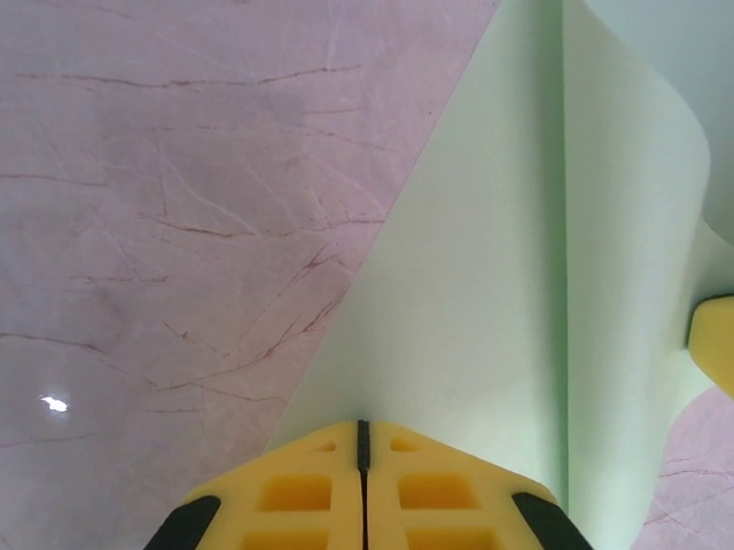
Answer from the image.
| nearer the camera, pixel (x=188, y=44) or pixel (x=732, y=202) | Pixel (x=188, y=44) |
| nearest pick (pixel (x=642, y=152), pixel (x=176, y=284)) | Pixel (x=176, y=284) |
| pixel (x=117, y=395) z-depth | 0.077 m |
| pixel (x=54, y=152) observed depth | 0.066 m |
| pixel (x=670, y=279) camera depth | 0.105 m |
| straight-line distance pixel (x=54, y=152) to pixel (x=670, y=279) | 0.126 m |
